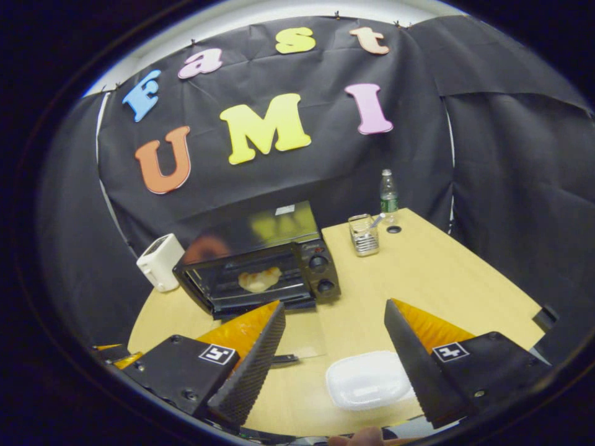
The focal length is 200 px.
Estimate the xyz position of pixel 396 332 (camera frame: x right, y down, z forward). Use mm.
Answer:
(59, 79, 95)

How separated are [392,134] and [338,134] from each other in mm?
261

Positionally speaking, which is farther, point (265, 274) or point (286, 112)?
point (286, 112)

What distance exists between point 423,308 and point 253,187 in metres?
0.767

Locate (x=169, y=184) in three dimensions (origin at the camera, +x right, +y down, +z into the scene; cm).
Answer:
(-60.9, -20.3, 77.0)

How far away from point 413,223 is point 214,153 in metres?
0.859

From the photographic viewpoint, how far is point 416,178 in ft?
2.690

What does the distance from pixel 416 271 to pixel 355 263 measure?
173 millimetres

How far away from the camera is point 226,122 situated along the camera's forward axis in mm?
711

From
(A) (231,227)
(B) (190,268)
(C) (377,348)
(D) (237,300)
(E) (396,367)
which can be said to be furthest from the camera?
(A) (231,227)

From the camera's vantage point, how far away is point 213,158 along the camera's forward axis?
763 millimetres

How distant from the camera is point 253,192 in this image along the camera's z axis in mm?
826

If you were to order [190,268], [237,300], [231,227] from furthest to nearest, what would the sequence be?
[231,227] > [237,300] > [190,268]

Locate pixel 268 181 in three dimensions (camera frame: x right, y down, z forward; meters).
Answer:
(-0.125, -0.197, 0.813)

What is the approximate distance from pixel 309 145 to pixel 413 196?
1.870 ft

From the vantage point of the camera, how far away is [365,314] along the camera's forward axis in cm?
35.4

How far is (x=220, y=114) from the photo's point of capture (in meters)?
0.693

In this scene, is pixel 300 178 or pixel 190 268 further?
pixel 300 178

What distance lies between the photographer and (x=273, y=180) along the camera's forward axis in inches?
32.02

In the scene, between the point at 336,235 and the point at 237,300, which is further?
the point at 336,235

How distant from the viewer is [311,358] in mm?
287

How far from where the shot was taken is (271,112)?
71.4 cm

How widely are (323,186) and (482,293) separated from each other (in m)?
0.727
